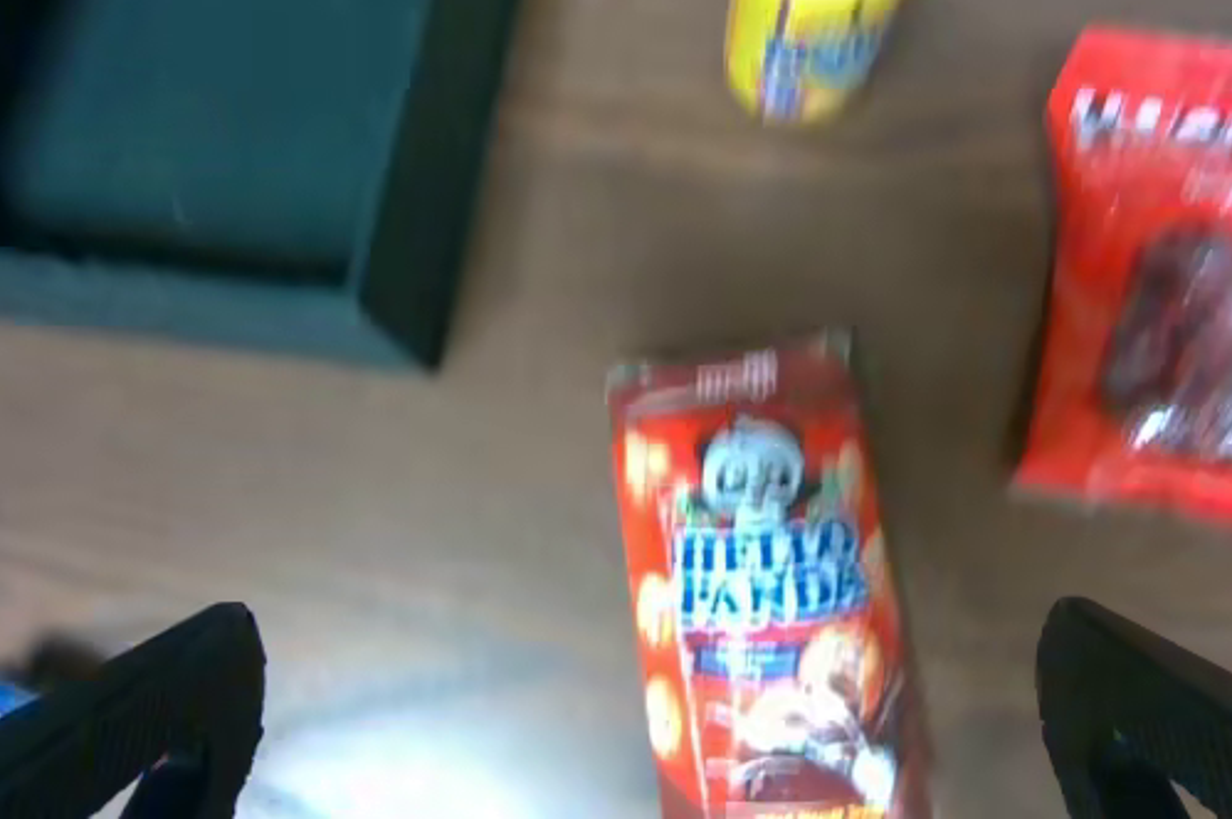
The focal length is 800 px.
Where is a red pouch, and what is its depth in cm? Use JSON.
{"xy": [1215, 136], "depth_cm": 26.7}
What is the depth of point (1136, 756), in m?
0.074
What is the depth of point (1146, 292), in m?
0.259
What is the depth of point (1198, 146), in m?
0.266
